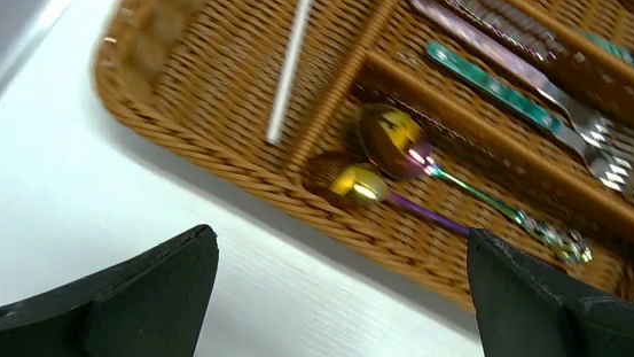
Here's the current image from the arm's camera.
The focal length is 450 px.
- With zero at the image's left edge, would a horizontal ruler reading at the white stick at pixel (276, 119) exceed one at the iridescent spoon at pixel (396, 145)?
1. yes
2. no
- 2
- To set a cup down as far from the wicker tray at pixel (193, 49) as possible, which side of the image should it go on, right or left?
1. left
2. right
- 2
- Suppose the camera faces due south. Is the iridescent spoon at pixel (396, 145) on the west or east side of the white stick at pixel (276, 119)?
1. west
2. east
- 1
